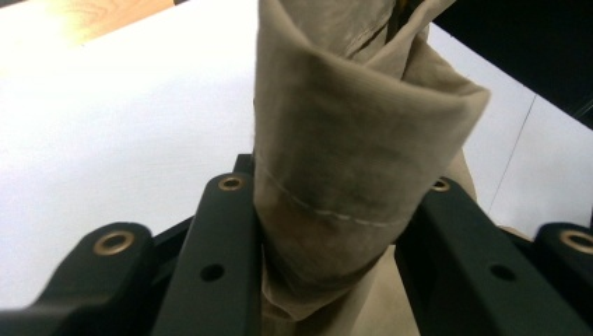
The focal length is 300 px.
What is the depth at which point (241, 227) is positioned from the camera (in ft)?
0.217

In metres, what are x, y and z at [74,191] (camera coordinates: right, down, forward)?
(-0.157, 0.017, 0.214)

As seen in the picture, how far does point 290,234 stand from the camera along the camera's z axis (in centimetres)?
6.7

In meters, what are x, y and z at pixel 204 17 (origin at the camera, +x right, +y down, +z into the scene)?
(-0.100, -0.166, 0.333)

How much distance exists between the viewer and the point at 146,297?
6.1cm

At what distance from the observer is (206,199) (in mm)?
76

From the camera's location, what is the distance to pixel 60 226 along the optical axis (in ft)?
0.661

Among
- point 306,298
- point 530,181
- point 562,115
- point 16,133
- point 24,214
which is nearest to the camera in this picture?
point 306,298

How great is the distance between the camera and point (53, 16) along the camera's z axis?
299 mm

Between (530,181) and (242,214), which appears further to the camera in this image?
(530,181)

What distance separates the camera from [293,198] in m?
0.061

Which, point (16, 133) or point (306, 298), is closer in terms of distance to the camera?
point (306, 298)

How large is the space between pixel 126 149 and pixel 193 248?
0.214 meters

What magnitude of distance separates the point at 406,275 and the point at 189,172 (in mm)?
199

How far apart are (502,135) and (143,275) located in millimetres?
419

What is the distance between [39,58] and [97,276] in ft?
0.996

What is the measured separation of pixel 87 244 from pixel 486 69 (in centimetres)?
50.2

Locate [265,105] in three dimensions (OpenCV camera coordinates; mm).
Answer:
(-6, -11, 56)

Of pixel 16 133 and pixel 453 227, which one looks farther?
pixel 16 133

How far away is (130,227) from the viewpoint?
0.066m

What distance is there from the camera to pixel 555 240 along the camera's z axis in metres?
0.064

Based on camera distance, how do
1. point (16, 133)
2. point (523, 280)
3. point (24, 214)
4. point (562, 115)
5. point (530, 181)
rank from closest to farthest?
1. point (523, 280)
2. point (24, 214)
3. point (16, 133)
4. point (530, 181)
5. point (562, 115)
